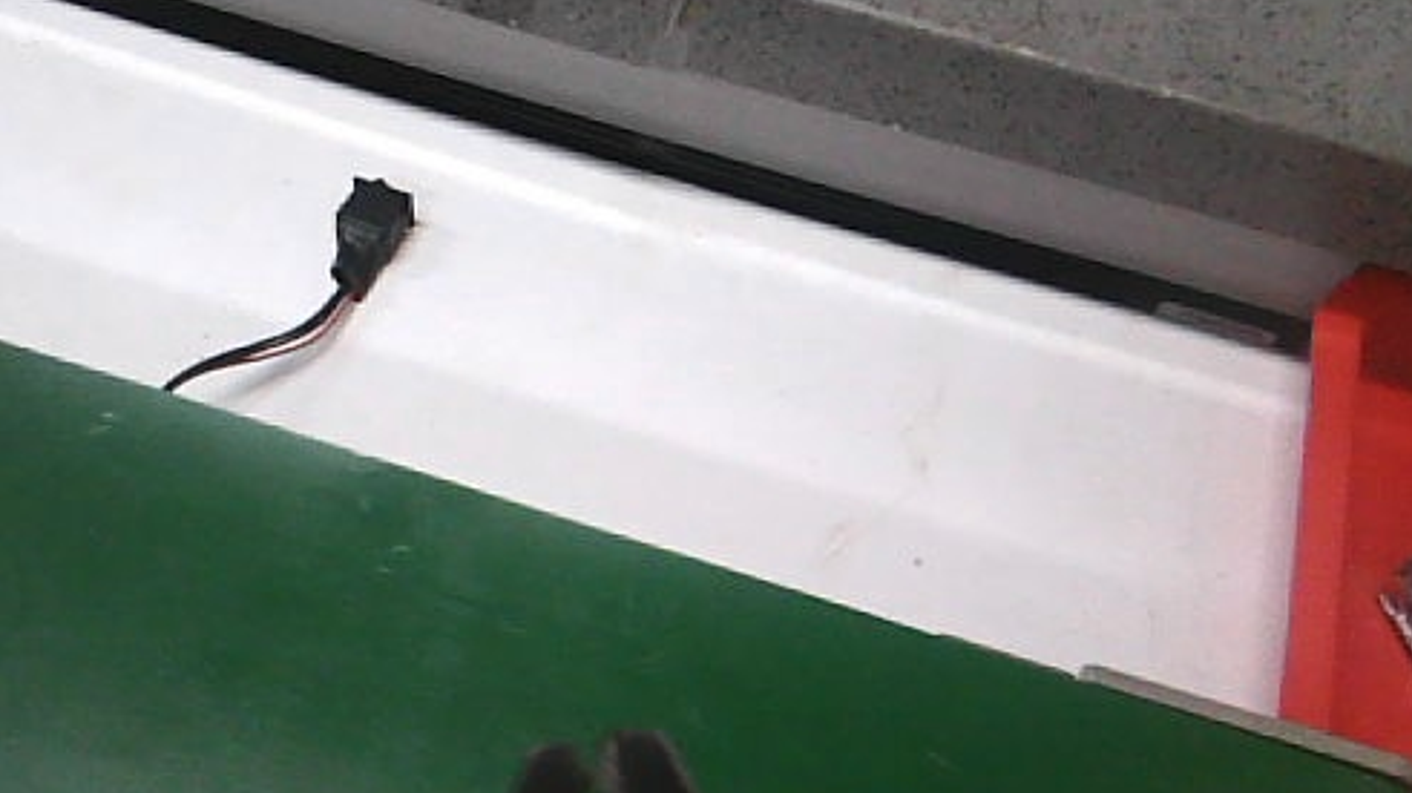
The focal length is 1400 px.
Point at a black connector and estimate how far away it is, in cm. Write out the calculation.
Position in the image: (375, 219)
Opposite edges: (341, 287), (391, 186)
Span in pixels = √((391 - 341)² + (287 - 186)²) = 113 px
True span ≈ 3.8 cm
Distance from the camera = focal length · true span / span in pixels = 1400 · 3.8 / 113 = 47.1 cm
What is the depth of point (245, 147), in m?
0.48
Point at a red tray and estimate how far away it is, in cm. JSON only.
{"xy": [1410, 441], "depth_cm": 43.6}
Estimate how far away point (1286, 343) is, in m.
0.45
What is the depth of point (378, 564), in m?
0.33
